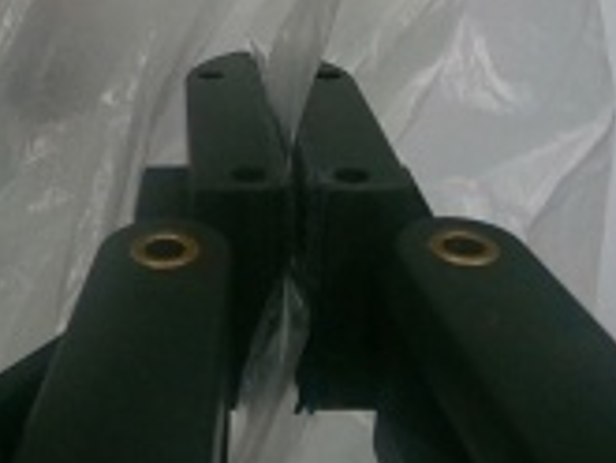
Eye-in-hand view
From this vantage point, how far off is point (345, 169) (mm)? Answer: 89 mm
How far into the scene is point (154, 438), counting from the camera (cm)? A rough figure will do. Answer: 6 cm
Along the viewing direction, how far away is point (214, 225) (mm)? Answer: 86 mm
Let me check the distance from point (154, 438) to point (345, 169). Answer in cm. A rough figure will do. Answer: 4 cm
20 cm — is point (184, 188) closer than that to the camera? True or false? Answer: true
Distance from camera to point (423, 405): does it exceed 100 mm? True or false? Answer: false
